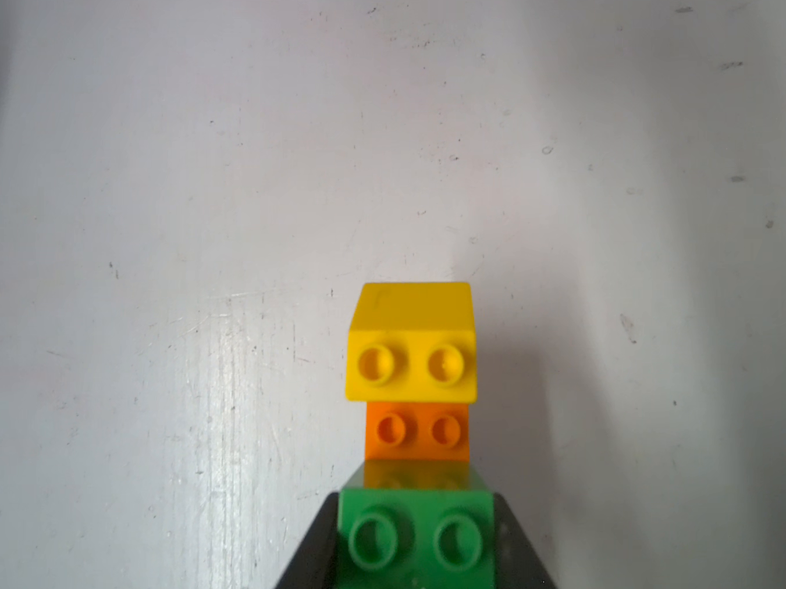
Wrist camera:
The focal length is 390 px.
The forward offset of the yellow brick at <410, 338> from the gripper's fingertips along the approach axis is 1.6 centimeters.
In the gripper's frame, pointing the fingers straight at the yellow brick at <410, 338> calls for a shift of 0.1 centimeters to the left and 3.6 centimeters up.
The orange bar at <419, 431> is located 1.8 centimeters from the end effector's fingertips.
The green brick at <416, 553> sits 1.9 centimeters from the gripper's fingertips.
